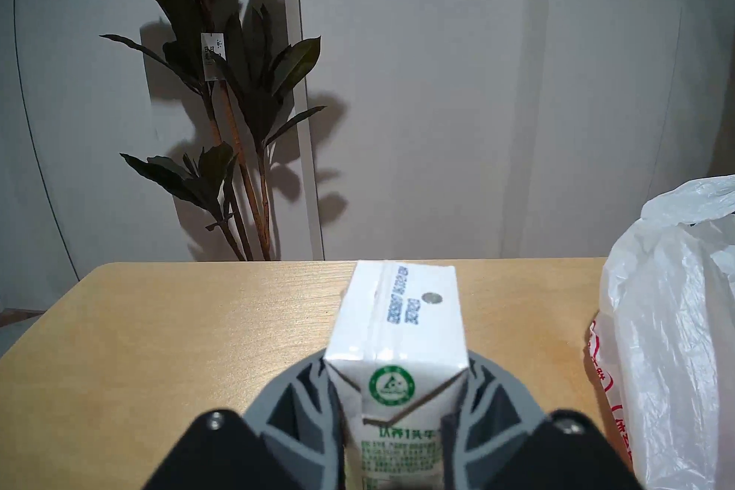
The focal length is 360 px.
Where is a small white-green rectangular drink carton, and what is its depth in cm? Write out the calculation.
Position in the image: (387, 401)
Opposite edges: (335, 387), (468, 366)
Apparent span = √((468 - 335)² + (387 - 366)²) = 135 px
Actual span ≈ 3.7 cm
Distance = focal length × actual span / apparent span = 360 × 3.7 / 135 = 9.9 cm
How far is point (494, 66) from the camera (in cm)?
127.4
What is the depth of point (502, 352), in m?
0.253
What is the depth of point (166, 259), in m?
1.544
